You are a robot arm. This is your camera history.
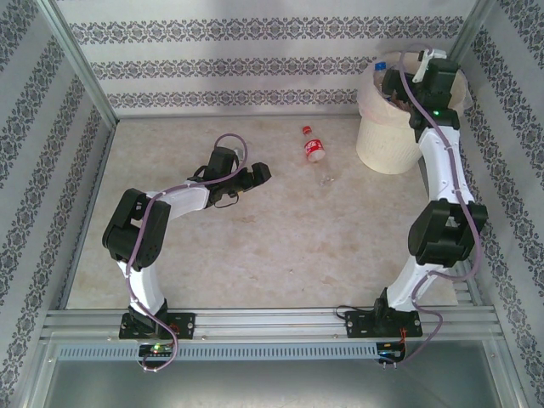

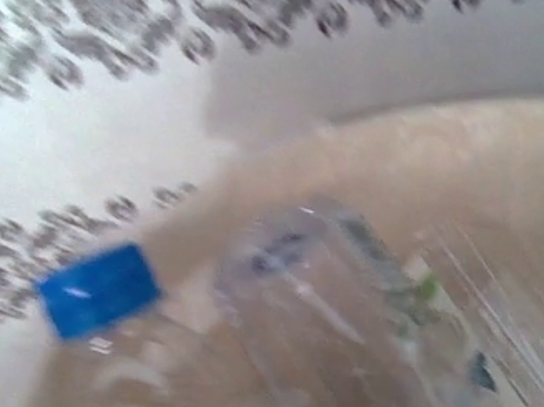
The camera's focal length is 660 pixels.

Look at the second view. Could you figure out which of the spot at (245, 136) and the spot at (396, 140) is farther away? The spot at (245, 136).
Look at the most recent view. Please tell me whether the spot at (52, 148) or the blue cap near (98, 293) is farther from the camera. The spot at (52, 148).
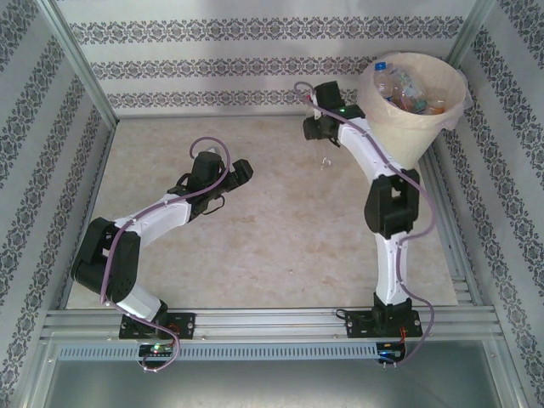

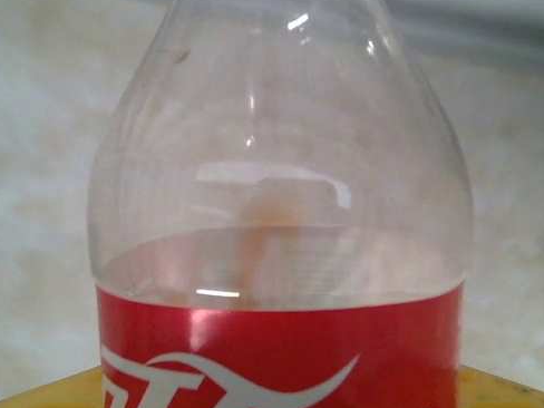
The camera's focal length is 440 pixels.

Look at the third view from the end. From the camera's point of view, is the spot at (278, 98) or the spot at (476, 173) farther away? The spot at (278, 98).
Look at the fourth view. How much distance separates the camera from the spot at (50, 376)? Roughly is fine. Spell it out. Twenty-four centimetres.
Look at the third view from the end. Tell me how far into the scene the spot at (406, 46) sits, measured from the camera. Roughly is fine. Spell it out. Thirty centimetres.
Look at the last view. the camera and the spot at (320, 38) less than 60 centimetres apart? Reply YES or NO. YES.
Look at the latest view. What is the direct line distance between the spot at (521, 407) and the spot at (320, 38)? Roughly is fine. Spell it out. Twenty-eight centimetres.
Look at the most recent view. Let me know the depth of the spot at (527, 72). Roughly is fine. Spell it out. Twenty-nine centimetres.
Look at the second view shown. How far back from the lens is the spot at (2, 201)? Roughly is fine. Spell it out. Thirty-three centimetres.
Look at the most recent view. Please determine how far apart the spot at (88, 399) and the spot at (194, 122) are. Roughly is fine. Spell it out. Twenty-three centimetres.
